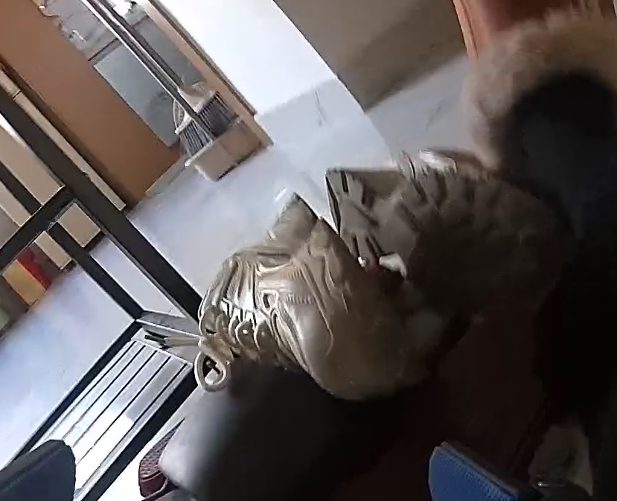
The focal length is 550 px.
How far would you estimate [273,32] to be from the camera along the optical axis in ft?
3.448

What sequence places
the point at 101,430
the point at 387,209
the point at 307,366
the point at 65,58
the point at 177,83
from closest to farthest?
the point at 307,366
the point at 387,209
the point at 101,430
the point at 177,83
the point at 65,58

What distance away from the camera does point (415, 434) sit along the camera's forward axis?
0.919 feet

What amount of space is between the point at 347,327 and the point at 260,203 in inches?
32.20

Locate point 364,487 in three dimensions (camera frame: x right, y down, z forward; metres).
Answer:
(0.031, 0.122, 0.268)

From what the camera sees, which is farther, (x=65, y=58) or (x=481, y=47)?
(x=65, y=58)

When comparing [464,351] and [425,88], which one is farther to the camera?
[425,88]

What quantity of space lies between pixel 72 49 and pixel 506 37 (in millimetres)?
2613

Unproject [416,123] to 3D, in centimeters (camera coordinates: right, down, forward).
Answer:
(16.4, -19.5, 81.9)

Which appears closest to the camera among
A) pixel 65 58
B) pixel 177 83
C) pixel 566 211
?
pixel 566 211

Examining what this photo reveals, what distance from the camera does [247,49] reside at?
3.780 ft

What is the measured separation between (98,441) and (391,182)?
476 mm

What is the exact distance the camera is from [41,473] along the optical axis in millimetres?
99

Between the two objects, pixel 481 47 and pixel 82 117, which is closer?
pixel 481 47

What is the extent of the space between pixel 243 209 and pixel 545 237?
2.670 feet

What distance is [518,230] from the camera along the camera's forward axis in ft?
1.078

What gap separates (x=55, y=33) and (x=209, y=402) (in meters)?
2.660

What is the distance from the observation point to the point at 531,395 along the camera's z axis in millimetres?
254

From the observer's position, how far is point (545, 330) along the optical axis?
0.911ft

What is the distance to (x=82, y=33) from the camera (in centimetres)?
254.6

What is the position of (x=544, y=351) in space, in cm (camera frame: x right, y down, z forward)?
(12.5, 5.0, 27.1)

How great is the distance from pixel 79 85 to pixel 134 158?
0.464 metres

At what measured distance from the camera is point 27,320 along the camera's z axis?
2410 millimetres
